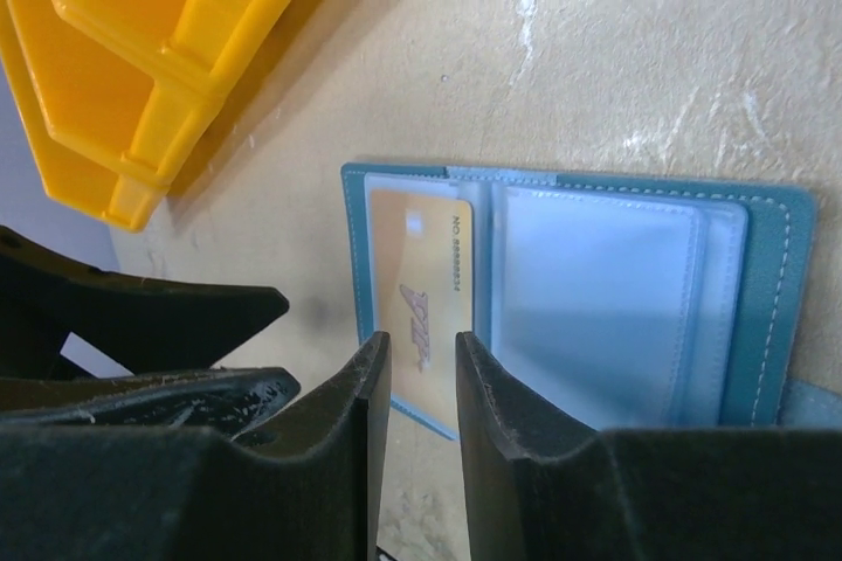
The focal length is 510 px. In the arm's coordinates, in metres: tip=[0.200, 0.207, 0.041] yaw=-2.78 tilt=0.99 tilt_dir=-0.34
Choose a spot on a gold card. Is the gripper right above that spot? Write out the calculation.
Gold card: pixel (420, 222)
Spot straight below the gripper: (486, 318)
Offset right in the picture ~ -0.029 m
Offset up in the picture ~ 0.027 m
Picture right, in the arm's axes = (cos(yaw), sin(yaw)) = (cos(-2.78), sin(-2.78)) = (-0.935, -0.354)
Picture up, in the arm's axes = (-sin(yaw), cos(yaw)) = (0.354, -0.935)
Move = offset right * picture right + offset up * picture up = -0.029 * (-0.935, -0.354) + 0.027 * (0.354, -0.935) = (0.037, -0.015) m
Target = tip + move = (0.200, 0.207) + (0.037, -0.015) = (0.237, 0.192) m
Length of the move = sqrt(0.037**2 + (-0.015)**2) = 0.040 m
Lined up (within 0.02 m)? 0.040 >= 0.02, so no
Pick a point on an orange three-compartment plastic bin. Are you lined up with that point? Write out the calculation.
Orange three-compartment plastic bin: pixel (172, 67)
Spot straight below the gripper: (486, 318)
Offset right in the picture ~ -0.137 m
Offset up in the picture ~ 0.083 m
Picture right, in the arm's axes = (cos(yaw), sin(yaw)) = (cos(-2.78), sin(-2.78)) = (-0.935, -0.354)
Picture up, in the arm's axes = (-sin(yaw), cos(yaw)) = (0.354, -0.935)
Move = offset right * picture right + offset up * picture up = -0.137 * (-0.935, -0.354) + 0.083 * (0.354, -0.935) = (0.157, -0.029) m
Target = tip + move = (0.200, 0.207) + (0.157, -0.029) = (0.357, 0.178) m
Length of the move = sqrt(0.157**2 + (-0.029)**2) = 0.160 m
Lined up (within 0.02 m)? 0.160 >= 0.02, so no
